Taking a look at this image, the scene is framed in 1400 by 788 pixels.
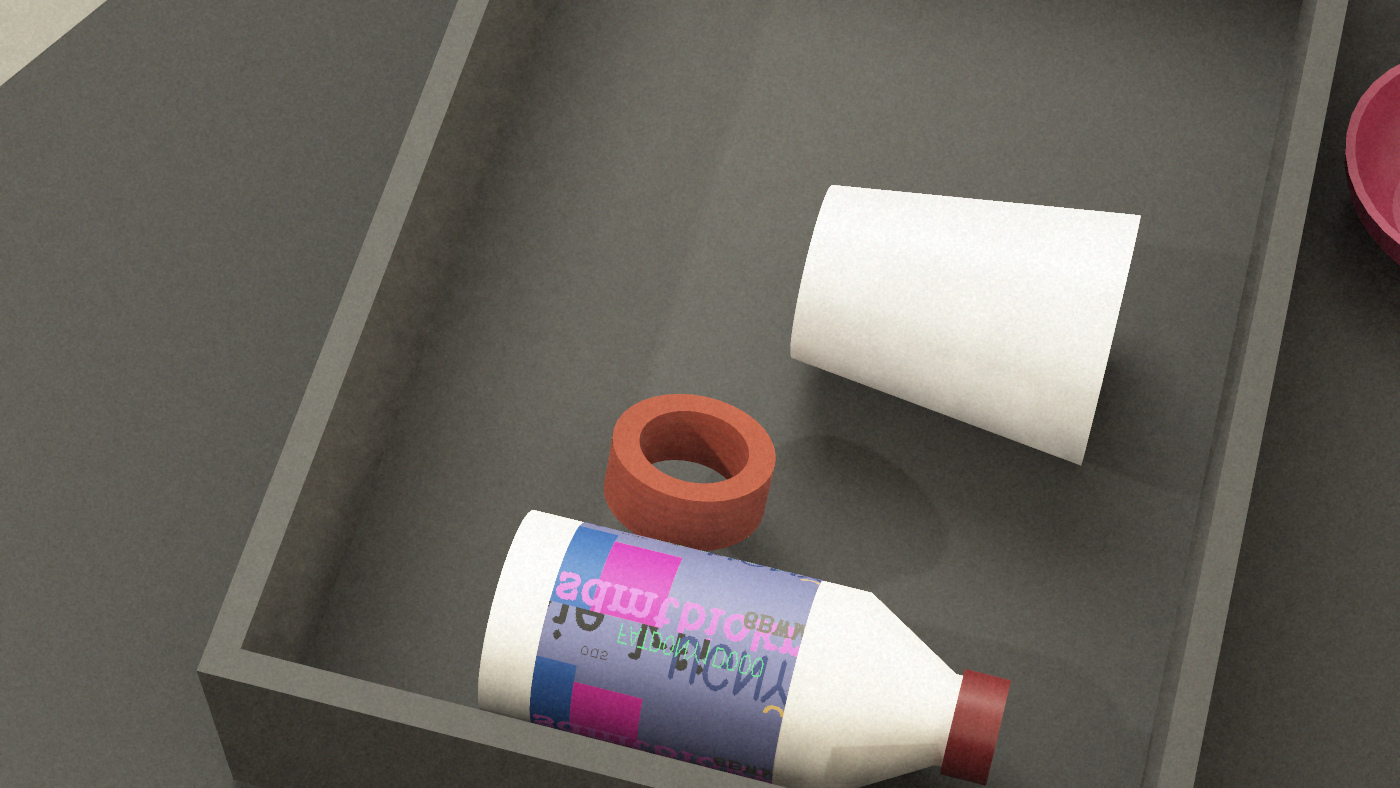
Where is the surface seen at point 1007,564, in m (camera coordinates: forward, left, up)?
(0.864, -0.092, -0.051)

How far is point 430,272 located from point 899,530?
16.3cm

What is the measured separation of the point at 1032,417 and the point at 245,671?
23.7 cm

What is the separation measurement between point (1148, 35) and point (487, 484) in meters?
0.272

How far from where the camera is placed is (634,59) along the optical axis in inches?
37.61

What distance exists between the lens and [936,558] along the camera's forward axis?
865 mm

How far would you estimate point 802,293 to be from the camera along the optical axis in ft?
2.771

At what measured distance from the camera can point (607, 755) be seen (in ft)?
2.476

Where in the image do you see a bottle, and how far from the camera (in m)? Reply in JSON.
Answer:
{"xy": [724, 663], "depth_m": 0.785}

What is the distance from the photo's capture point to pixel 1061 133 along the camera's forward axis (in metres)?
0.942

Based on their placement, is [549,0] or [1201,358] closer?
[1201,358]

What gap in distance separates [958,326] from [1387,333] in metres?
0.160

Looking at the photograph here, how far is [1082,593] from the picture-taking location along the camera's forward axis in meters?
0.859

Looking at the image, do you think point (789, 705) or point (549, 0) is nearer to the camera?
point (789, 705)

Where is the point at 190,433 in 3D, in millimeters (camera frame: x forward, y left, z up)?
(887, 156, -12)

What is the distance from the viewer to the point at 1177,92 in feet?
3.119

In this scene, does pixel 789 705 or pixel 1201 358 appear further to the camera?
pixel 1201 358

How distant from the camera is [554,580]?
0.794 meters
